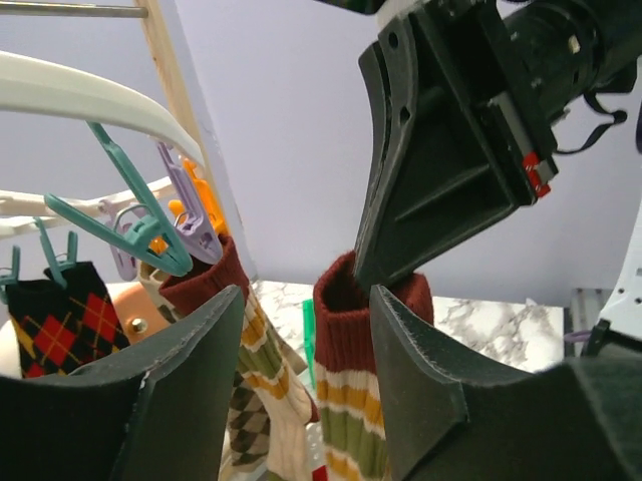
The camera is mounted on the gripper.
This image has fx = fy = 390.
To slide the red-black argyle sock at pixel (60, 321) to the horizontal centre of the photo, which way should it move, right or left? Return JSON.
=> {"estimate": "right"}
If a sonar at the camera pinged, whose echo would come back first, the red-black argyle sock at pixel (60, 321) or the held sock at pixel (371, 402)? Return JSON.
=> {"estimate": "the held sock"}
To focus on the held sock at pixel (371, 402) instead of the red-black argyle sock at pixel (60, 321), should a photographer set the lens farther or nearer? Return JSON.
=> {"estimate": "nearer"}
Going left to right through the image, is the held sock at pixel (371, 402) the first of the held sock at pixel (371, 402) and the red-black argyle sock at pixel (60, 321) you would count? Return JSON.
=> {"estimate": "no"}
